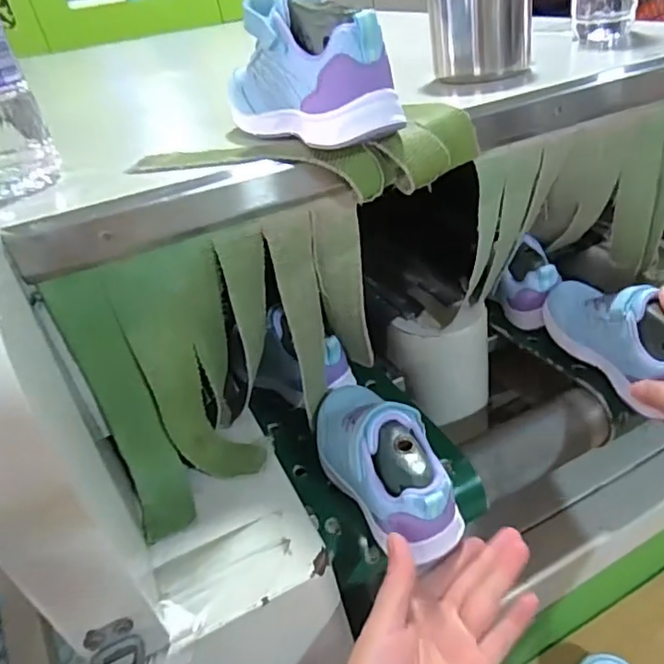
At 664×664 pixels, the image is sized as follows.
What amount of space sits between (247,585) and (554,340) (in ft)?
1.197

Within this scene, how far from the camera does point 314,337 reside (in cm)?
47.0

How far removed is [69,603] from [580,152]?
0.497m

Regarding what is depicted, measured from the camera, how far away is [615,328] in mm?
480

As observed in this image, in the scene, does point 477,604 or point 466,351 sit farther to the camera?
point 466,351

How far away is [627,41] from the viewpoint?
582 mm

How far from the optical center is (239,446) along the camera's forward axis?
45.3cm

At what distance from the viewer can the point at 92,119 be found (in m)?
1.564

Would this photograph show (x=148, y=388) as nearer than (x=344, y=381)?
Yes

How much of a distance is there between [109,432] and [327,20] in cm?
30.8

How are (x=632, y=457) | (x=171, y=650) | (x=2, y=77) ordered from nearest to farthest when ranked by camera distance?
(x=171, y=650) → (x=2, y=77) → (x=632, y=457)

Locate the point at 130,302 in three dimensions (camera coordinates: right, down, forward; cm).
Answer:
(-12.5, -1.8, 37.6)

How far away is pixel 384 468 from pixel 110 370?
19.5 centimetres

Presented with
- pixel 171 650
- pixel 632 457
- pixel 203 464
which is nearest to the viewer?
pixel 171 650

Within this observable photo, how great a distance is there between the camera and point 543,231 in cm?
58.7

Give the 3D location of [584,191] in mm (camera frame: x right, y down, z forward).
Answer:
(246, -136, 540)

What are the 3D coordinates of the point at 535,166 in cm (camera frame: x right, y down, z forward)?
(17.3, -14.0, 47.6)

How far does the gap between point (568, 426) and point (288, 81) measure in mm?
361

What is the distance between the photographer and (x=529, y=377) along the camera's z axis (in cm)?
66.7

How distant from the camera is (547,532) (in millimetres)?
531

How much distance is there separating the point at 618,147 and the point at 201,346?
40.6 centimetres

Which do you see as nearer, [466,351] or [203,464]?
[203,464]

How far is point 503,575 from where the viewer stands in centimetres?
36.4
